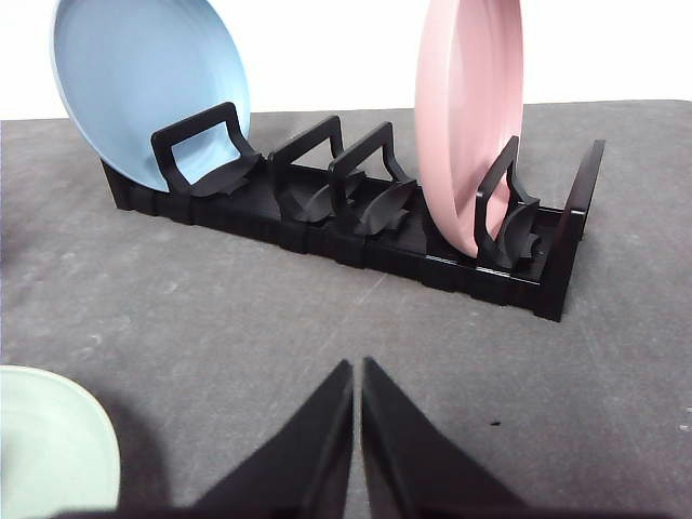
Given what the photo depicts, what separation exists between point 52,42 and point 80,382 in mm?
249

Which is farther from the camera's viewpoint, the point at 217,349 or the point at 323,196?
the point at 323,196

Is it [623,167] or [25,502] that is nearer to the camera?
[25,502]

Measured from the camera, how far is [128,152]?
1.388ft

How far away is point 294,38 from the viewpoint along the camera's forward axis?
649 mm

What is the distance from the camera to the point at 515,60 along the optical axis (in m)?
0.393

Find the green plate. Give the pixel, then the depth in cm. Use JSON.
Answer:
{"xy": [50, 455], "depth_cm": 23.7}

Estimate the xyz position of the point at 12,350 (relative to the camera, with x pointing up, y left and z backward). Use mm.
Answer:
(-58, 216, -309)

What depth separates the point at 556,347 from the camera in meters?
0.292

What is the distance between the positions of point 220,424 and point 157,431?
32 mm

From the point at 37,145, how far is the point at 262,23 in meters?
0.328

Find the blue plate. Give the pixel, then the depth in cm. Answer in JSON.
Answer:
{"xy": [146, 87], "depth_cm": 44.4}

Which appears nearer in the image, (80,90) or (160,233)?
(80,90)

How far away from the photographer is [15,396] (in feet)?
0.839

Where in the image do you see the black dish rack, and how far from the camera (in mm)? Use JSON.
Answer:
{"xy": [357, 228], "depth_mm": 369}

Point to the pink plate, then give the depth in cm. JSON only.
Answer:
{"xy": [470, 119], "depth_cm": 37.4}

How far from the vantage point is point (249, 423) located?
25.6cm

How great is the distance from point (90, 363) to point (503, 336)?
0.825 ft

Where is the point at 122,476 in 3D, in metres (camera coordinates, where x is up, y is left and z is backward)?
(-0.104, 0.111, -0.234)

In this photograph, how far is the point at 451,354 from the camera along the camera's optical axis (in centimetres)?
29.2

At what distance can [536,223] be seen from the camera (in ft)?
1.305
